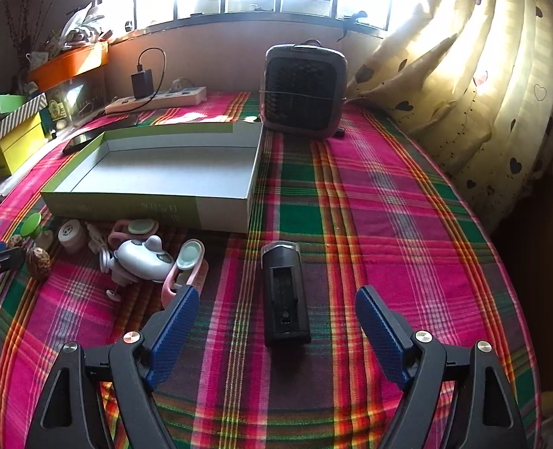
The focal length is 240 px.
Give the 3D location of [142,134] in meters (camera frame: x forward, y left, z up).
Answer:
(0.270, 0.182, 0.123)

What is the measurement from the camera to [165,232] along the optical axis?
0.184 metres

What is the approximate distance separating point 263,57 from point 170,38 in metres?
0.271

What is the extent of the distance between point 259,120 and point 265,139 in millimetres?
76

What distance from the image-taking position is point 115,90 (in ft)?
1.739

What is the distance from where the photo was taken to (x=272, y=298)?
13.2 cm

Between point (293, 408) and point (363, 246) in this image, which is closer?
point (293, 408)

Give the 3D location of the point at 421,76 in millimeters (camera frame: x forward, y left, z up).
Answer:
(365, -310, 317)

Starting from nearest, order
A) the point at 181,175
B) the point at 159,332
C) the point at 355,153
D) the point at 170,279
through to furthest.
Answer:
the point at 159,332 → the point at 170,279 → the point at 181,175 → the point at 355,153

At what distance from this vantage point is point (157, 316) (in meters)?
0.078

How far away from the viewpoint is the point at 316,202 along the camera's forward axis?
222 mm

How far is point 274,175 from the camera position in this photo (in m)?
0.251

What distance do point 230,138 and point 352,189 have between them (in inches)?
6.24

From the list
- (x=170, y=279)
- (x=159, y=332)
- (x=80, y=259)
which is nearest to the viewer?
(x=159, y=332)

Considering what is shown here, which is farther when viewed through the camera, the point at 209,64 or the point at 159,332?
the point at 209,64

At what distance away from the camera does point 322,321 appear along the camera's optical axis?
141 mm

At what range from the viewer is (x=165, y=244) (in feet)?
0.575

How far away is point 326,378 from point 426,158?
373mm

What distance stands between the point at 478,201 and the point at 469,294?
65.9 centimetres

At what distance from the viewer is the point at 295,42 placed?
1.486 feet

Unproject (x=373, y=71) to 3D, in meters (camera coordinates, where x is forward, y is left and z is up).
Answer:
(0.427, -0.222, 0.351)

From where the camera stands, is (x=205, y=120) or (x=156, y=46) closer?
(x=205, y=120)

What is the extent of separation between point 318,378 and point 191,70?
27.31 inches
